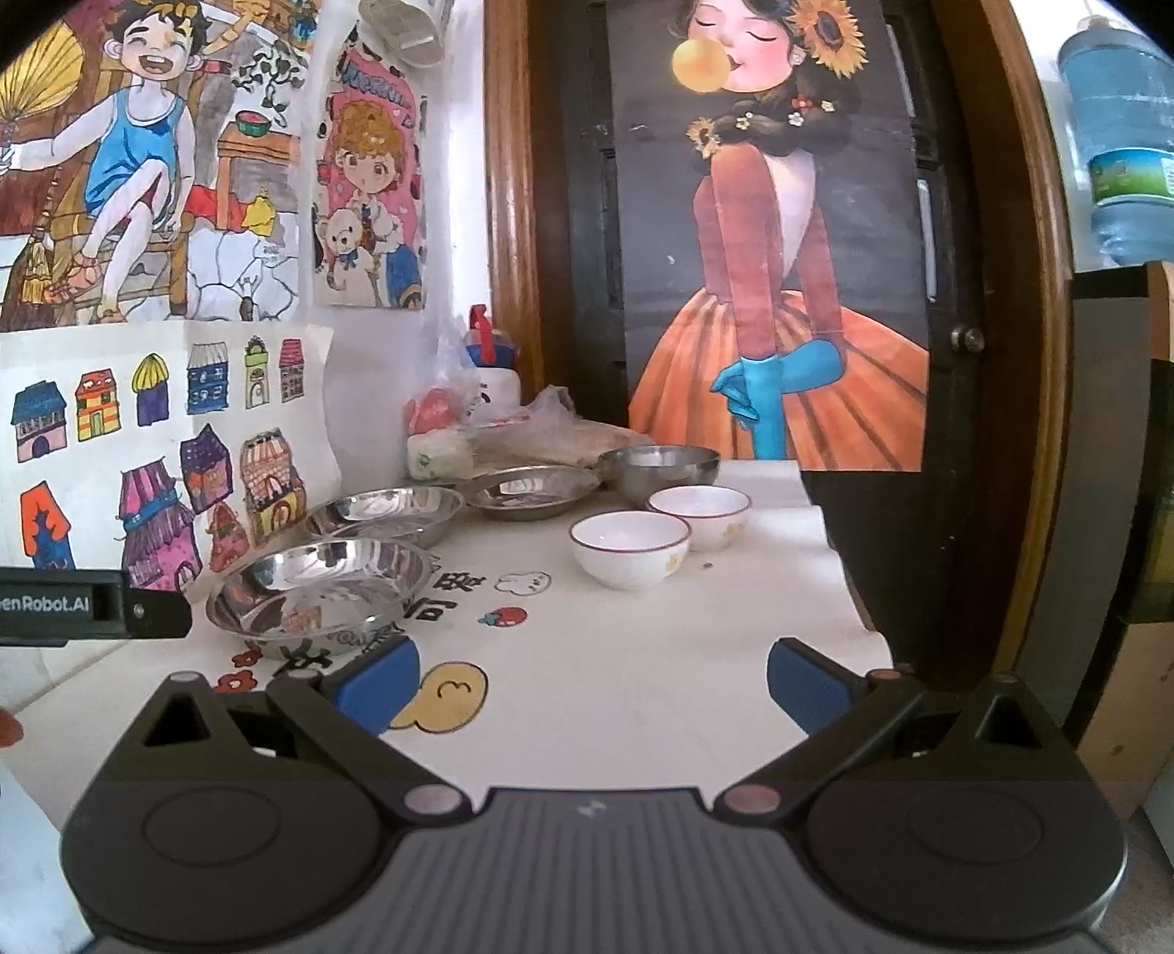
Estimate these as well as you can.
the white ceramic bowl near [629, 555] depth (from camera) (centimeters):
36.1
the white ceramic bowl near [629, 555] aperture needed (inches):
3.1
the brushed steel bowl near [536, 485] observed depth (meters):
0.630
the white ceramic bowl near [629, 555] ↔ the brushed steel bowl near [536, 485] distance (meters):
0.290
